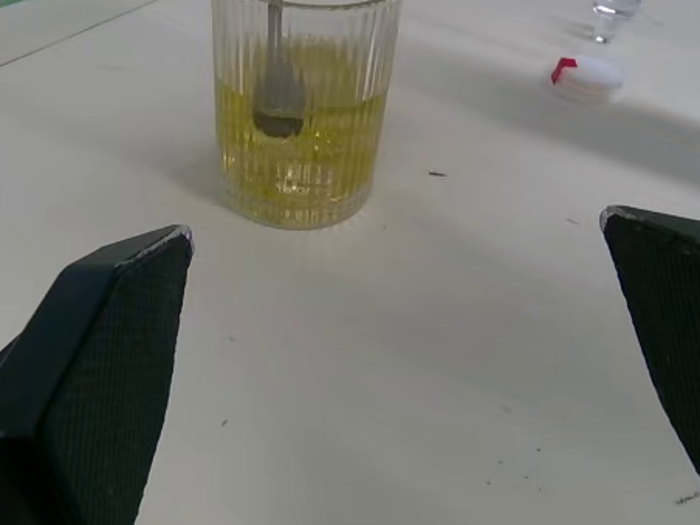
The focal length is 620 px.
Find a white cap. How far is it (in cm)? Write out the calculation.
Position in the image: (584, 79)
Endpoints: (550, 76), (623, 82)
Size in the image = √((623 − 550)² + (82 − 76)²) = 73 px
Real size ≈ 4.2 cm
Distance = focal length × real size ÷ size in the image = 620 × 4.2 ÷ 73 = 35.7 cm
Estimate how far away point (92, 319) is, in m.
0.066
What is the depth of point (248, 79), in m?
0.219
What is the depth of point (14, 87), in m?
0.308
